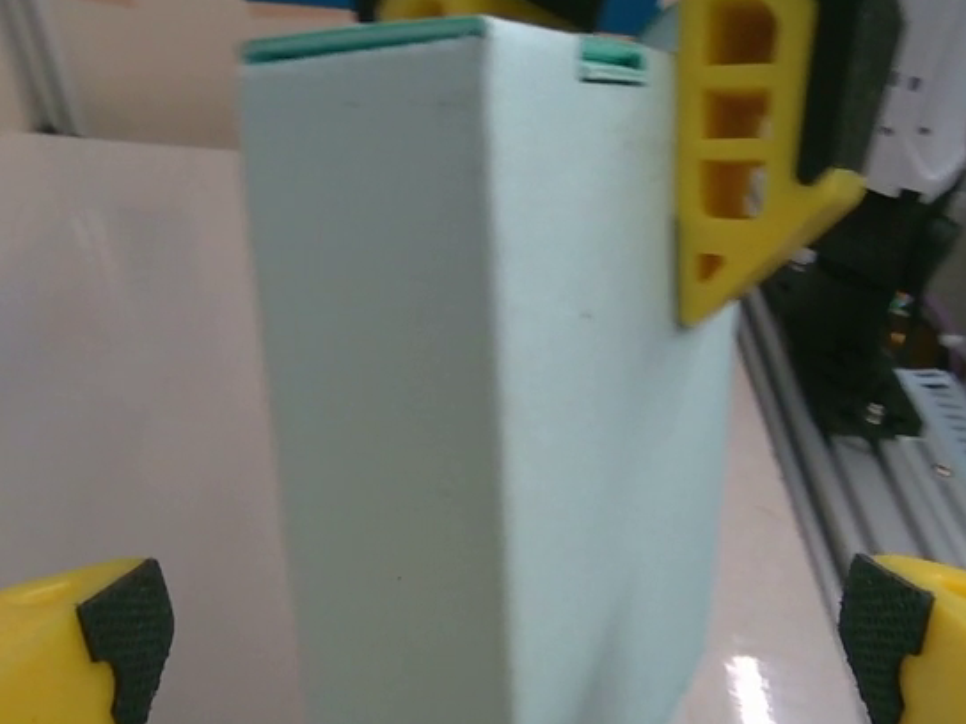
relative position of the paper box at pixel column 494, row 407 wrt fingertips in gripper coords
Answer in a sentence.
Answer: The move that takes the tool tip to the paper box, in its own frame, is 2 millimetres to the left, 29 millimetres up and 0 millimetres back.
